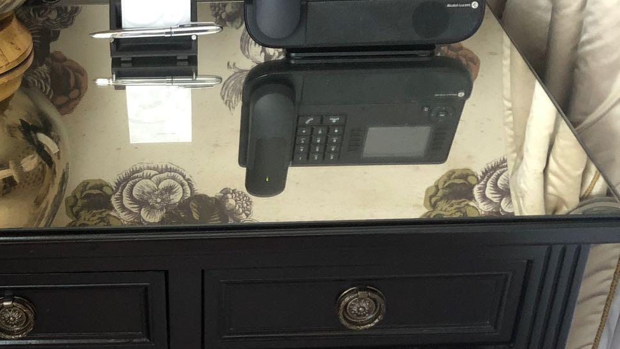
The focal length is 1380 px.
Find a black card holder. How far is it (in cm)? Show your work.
Position in the image: (151, 51)
Opposite edges: (109, 42), (197, 62)
Size in pixels = sqrt((197 - 109)^2 + (62 - 42)^2) = 90 px
Real size ≈ 9.4 cm
Distance = focal length * real size / size in pixels = 1380 * 9.4 / 90 = 144.1 cm
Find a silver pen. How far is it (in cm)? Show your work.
Position in the image: (158, 31)
Opposite edges: (93, 35), (220, 27)
Size in pixels = sqrt((220 - 93)^2 + (35 - 27)^2) = 127 px
Real size ≈ 13.5 cm
Distance = focal length * real size / size in pixels = 1380 * 13.5 / 127 = 146.7 cm
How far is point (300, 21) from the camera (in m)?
1.403
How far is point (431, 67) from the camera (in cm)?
141.0
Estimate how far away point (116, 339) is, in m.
1.281
